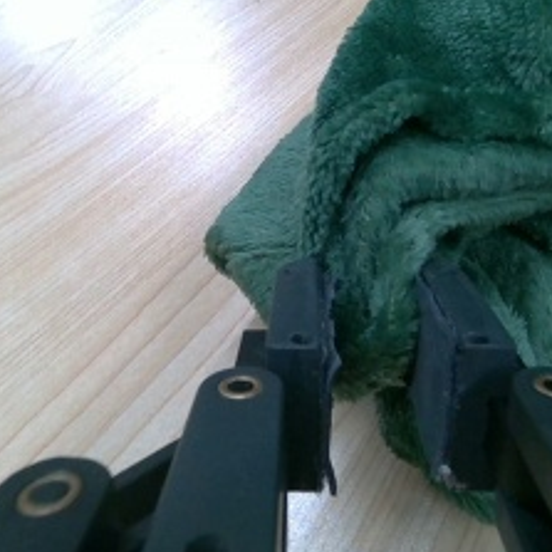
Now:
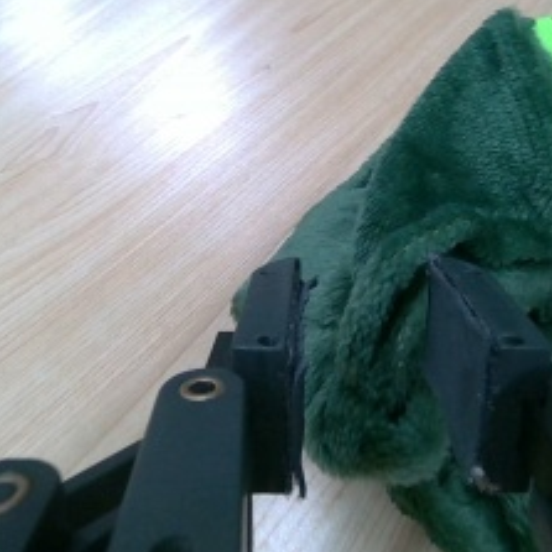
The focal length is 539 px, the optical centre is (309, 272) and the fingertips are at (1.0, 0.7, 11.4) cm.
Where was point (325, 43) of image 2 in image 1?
out of view
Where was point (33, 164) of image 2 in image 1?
[5, 102]
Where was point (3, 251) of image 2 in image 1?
out of view
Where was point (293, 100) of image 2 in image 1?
[284, 33]
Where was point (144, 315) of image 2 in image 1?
[120, 253]
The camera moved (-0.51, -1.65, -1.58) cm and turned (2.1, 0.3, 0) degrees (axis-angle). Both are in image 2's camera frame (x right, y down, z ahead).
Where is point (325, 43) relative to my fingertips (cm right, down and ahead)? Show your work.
Match in image 1: out of view, so can't triangulate
Estimated depth ≈ 30.4 cm
Right of the camera = (x - centre x) * depth / focal length = (325 - 309) * 30.4 / 539 = 0.9 cm
Down from the camera = (y - centre y) * depth / focal length = (43 - 272) * 30.4 / 539 = -12.9 cm
Offset = (right, down, depth) - fingertips = (0.9, -12.9, 30.4) - (1.0, 0.7, 11.4) = (-0.1, -13.6, 19.0) cm
Between the fingers? no
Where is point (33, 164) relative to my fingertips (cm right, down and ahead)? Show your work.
Match in image 1: (5, 102)
Lens distortion: small
Corrected for the turn = (5, 102) rotated by (-2.1, -0.3, 0) degrees = (5, 123)
Shift in y = 123 - 164 = -41 px
Pixels from centre = 123 - 272 = -149 px
Depth = (focal length * move down - pixels from centre * move ahead) / shift = (539 * (-1.65) - (-149) * (-1.58)) / (-41) = (-889.35 - 235.42) / (-41) = -1124.77 / (-41) = 27.4 cm
Right of the camera = (x - centre x) * depth / focal length = (33 - 309) * 27.4 / 539 = -14.0 cm
Down from the camera = (y - centre y) * depth / focal length = (164 - 272) * 27.4 / 539 = -5.5 cm
Offset = (right, down, depth) - fingertips = (-14.0, -5.5, 27.4) - (1.0, 0.7, 11.4) = (-15.0, -6.2, 16.0) cm
Between the fingers? no
